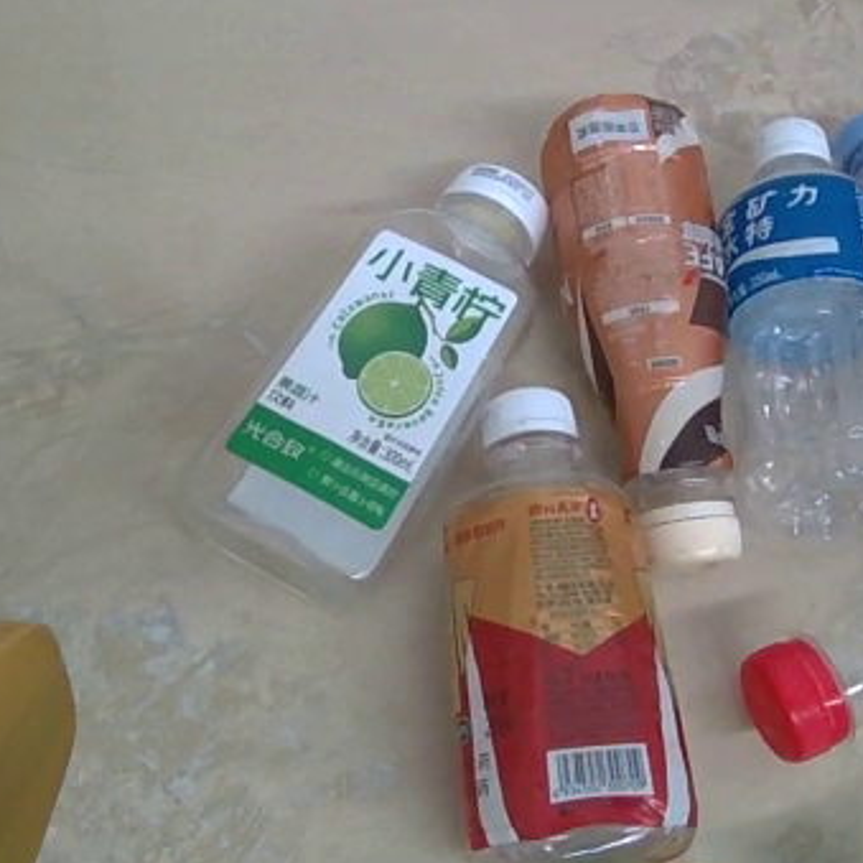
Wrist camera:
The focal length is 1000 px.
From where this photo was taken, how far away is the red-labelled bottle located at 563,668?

Approximately 25 centimetres.

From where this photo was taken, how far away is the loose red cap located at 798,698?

Approximately 28 centimetres.

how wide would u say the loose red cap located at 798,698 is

Approximately 3 centimetres.

